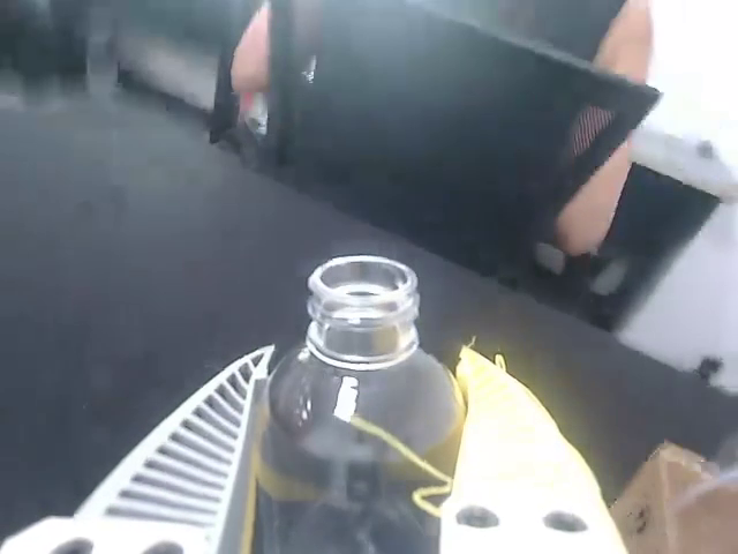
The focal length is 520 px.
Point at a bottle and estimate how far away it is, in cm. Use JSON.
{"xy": [347, 392], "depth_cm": 10.1}
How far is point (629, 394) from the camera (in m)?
0.36
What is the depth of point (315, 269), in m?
0.38
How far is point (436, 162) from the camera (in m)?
0.64
